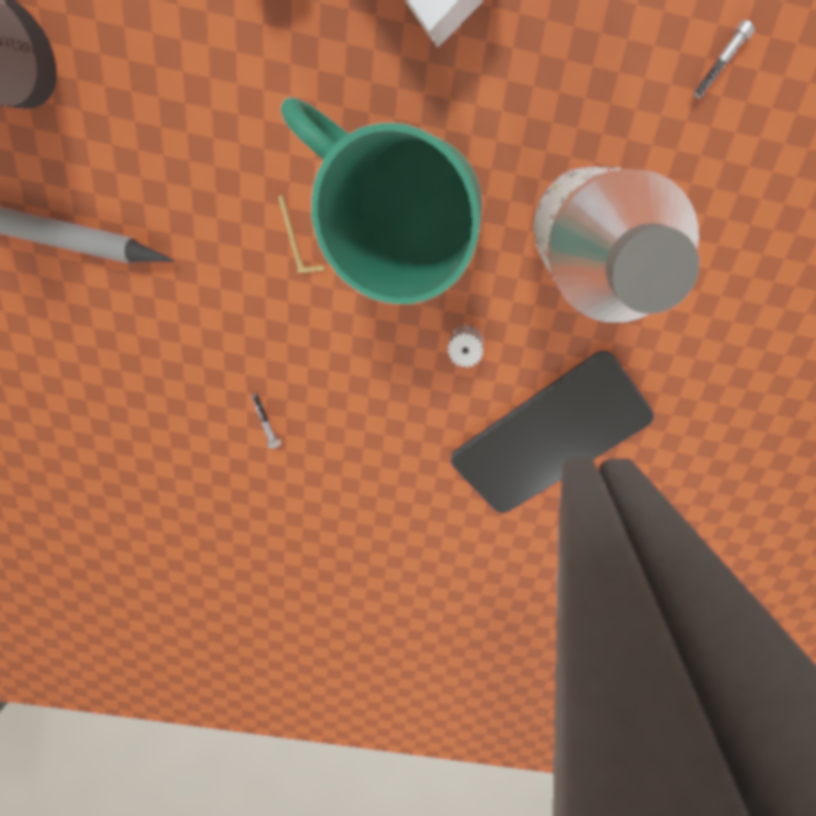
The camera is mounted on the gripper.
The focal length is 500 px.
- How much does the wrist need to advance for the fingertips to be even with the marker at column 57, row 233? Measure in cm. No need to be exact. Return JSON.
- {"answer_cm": 25}
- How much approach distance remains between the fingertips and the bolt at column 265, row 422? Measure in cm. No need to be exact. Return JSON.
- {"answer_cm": 26}
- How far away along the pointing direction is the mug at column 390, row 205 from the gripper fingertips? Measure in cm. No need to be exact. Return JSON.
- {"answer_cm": 26}
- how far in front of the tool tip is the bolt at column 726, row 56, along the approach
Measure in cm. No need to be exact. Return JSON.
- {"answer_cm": 25}
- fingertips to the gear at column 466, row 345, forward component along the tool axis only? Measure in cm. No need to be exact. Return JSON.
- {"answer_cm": 24}
